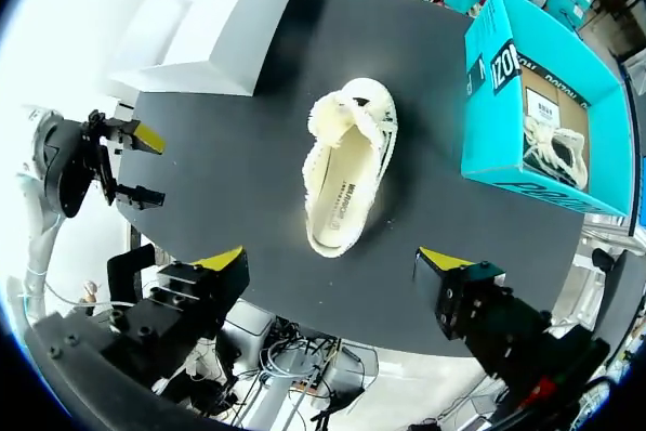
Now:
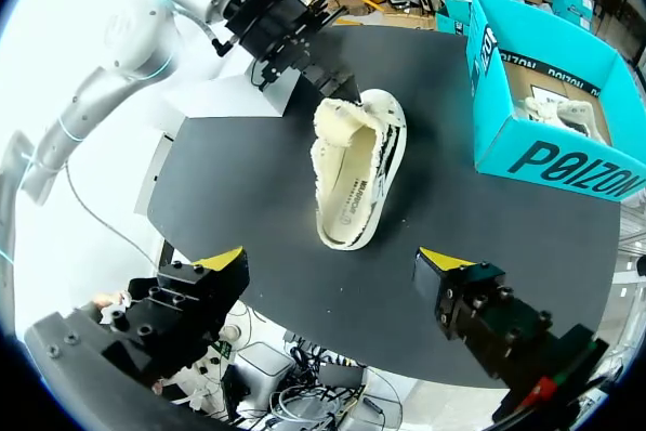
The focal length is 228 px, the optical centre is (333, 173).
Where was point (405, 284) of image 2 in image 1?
[388, 276]
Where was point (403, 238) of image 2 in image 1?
[388, 240]
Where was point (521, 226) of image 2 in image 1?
[493, 229]
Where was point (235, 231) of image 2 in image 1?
[216, 227]
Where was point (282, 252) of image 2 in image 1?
[270, 250]
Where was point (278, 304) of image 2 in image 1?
[272, 296]
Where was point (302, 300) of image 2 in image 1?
[295, 292]
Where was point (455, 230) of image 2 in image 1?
[435, 230]
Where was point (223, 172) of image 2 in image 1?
[192, 162]
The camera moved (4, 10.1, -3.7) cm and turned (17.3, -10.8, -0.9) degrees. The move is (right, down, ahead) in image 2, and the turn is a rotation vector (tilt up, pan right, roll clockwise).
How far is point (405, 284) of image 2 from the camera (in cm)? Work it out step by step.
Same point in image 1: (388, 276)
Lens distortion: too large to triangulate
Depth: about 28.6 cm
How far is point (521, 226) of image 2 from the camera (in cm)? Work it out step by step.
Same point in image 1: (493, 229)
Lens distortion: too large to triangulate
Depth: about 25.2 cm
